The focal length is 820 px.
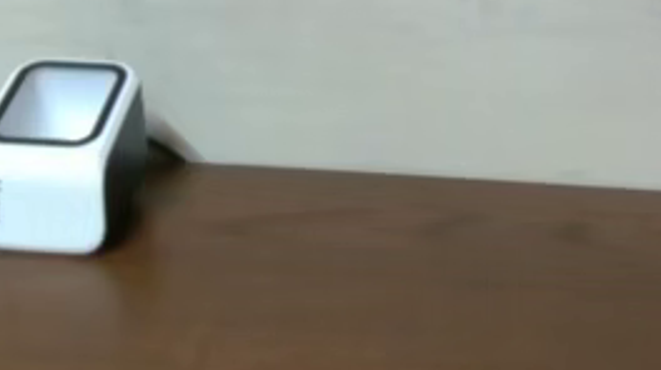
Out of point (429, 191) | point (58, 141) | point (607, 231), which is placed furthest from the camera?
point (429, 191)

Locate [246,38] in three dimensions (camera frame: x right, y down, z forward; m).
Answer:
(-0.058, -0.101, 0.595)

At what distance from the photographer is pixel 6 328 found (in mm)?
430

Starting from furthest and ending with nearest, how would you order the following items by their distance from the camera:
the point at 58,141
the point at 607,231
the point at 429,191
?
1. the point at 429,191
2. the point at 607,231
3. the point at 58,141

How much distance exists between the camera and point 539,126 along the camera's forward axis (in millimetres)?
589

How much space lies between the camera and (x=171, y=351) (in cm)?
41.1

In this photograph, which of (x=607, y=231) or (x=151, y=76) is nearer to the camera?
(x=607, y=231)

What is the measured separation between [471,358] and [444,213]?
168mm

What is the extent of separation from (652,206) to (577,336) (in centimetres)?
19.0

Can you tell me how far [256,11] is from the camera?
1.921ft

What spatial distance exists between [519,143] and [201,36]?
24.0 centimetres

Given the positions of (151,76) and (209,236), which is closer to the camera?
(209,236)

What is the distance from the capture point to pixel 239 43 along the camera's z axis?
1.958ft

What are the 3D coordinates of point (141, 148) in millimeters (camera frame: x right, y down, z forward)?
(-129, -23, 576)

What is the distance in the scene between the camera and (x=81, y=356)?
0.407 meters

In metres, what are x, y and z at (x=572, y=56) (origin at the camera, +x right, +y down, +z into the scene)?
(0.168, -0.088, 0.567)

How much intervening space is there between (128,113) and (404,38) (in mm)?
194

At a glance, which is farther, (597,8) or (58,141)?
(597,8)

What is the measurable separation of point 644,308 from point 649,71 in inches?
7.57

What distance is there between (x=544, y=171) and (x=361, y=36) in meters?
0.166

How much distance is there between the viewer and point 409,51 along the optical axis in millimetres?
581

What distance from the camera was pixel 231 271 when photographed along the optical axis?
486 mm

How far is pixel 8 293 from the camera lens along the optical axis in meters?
0.462
